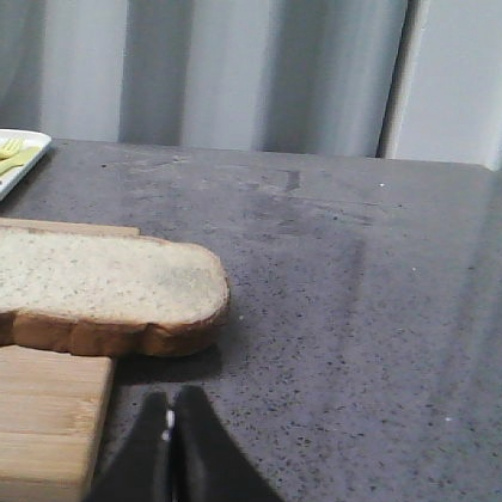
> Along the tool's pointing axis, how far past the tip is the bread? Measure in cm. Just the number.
16.5
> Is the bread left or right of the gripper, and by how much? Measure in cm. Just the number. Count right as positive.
-4.6
